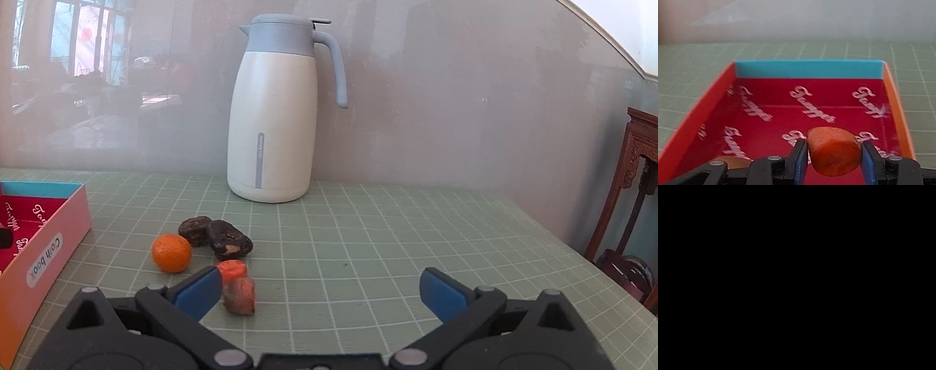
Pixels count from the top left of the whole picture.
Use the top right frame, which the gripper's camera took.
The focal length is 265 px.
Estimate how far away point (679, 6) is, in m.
0.502
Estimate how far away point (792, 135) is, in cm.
25.0
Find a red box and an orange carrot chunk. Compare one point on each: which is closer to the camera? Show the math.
Red box: at (814, 69), depth ≈ 27.2 cm
Orange carrot chunk: at (833, 150), depth ≈ 12.8 cm
Compare the depths: 12.8 < 27.2
Closer to the camera: orange carrot chunk
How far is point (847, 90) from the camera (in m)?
0.280
